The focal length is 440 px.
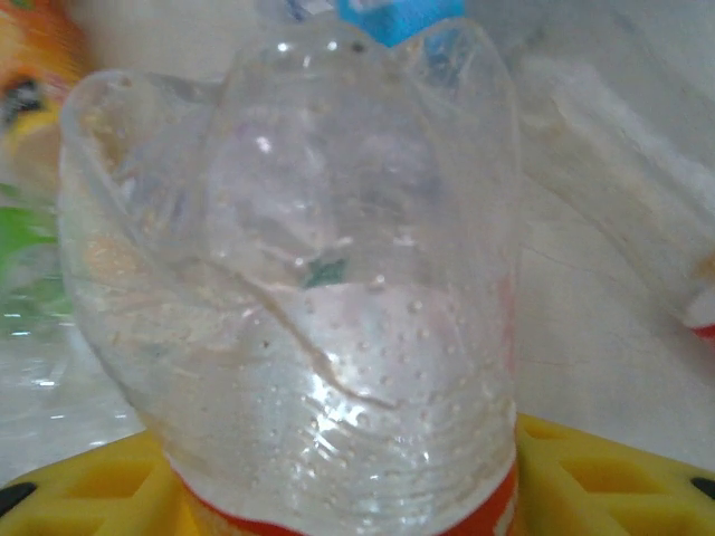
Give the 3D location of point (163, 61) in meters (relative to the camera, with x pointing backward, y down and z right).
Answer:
(-0.282, -0.134, -0.122)

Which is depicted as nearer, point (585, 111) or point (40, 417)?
point (585, 111)

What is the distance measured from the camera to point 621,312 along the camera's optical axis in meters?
0.186

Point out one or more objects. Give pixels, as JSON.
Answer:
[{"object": "crushed clear bottle", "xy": [335, 279]}]

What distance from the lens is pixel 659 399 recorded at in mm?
180

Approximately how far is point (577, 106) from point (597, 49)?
2.7cm

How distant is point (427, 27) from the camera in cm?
17.7

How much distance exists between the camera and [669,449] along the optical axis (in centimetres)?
17.7

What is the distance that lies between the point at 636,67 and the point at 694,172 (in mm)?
52

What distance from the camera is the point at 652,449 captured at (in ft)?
0.588

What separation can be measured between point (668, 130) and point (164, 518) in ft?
0.736

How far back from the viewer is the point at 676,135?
184 millimetres

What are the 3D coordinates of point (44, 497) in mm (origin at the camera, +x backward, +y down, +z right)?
(-60, 31, -42)

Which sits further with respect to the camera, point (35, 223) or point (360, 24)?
point (35, 223)

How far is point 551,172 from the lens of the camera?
0.654 feet

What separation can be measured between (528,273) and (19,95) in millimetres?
281

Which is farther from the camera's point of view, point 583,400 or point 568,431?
point 583,400

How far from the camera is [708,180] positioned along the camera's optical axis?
7.06 inches
